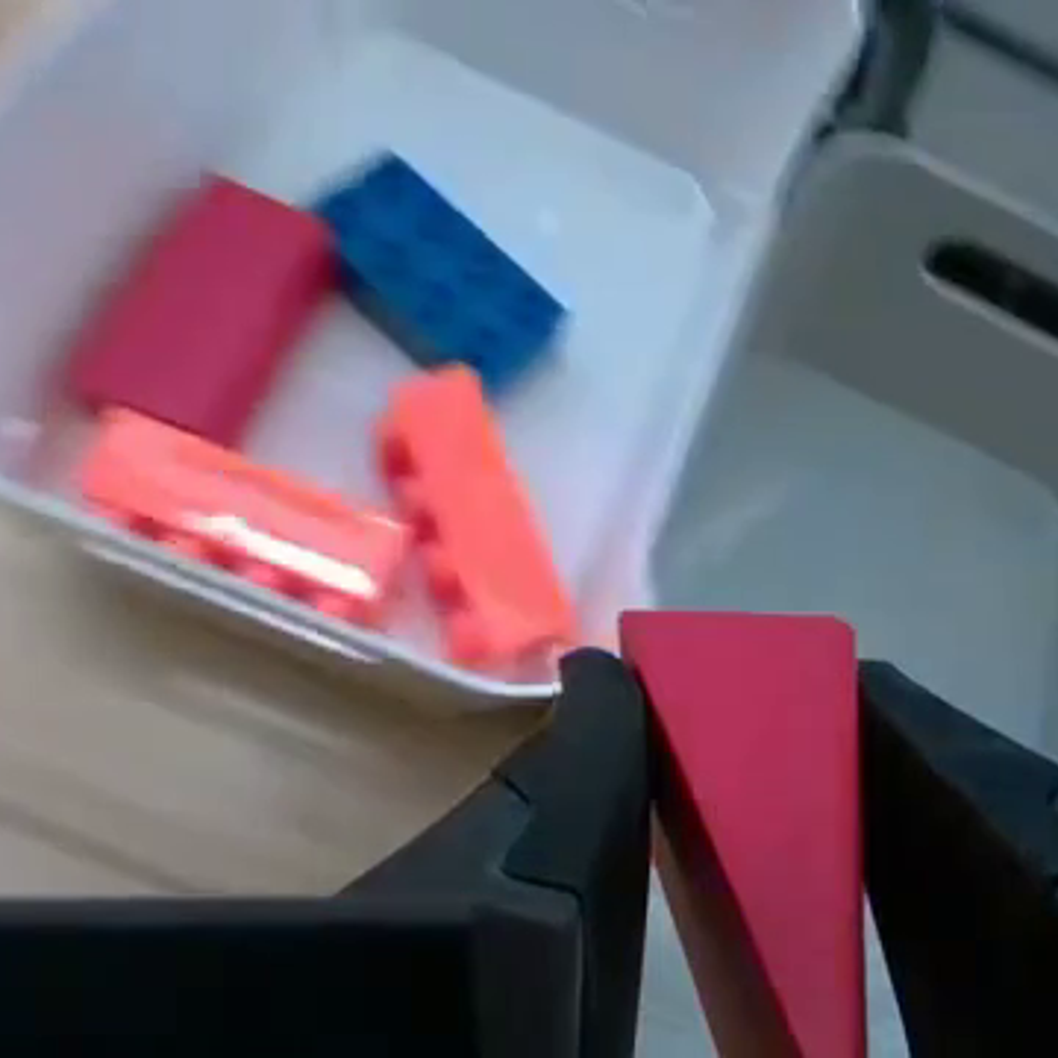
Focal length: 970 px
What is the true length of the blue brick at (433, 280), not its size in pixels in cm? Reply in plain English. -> 6.6 centimetres end to end.
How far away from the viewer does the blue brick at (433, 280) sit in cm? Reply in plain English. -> About 24.1 centimetres.
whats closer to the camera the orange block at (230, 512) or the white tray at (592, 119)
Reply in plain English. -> Should be the orange block.
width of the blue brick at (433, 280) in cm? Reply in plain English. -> Just about 3.6 centimetres.
